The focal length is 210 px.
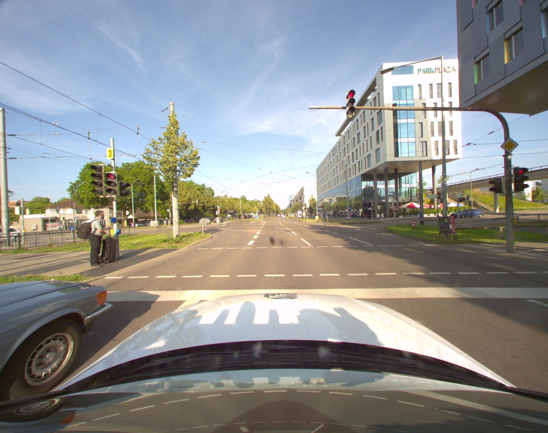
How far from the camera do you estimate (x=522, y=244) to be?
8536 millimetres

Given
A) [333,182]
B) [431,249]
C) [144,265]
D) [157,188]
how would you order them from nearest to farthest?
[144,265] → [431,249] → [157,188] → [333,182]

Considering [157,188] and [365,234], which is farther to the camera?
[157,188]

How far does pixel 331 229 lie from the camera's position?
18690 millimetres

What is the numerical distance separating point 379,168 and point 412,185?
12695 mm

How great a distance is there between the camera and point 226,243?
432 inches

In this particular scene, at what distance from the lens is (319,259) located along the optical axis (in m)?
6.90

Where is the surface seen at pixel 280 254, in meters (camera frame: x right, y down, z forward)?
(0.08, 1.48, 7.86)

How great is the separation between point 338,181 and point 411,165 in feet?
97.7

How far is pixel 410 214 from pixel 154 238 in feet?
151

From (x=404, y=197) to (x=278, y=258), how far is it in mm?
52731

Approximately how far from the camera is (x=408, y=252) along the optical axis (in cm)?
786

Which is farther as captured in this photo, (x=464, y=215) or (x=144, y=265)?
(x=464, y=215)

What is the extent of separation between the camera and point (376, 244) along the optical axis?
32.4ft

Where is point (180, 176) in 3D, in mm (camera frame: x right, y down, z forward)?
(-5322, -2102, 11199)

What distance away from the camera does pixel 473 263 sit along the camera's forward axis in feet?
20.1

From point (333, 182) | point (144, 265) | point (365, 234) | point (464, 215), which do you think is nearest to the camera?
point (144, 265)

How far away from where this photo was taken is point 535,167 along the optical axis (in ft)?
109

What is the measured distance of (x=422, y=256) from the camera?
7.16m

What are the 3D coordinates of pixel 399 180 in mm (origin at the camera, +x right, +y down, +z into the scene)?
(26170, -7423, 44201)

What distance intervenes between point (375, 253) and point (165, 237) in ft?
48.4

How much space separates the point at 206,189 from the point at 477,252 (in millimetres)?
79251

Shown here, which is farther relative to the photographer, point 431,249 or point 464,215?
point 464,215
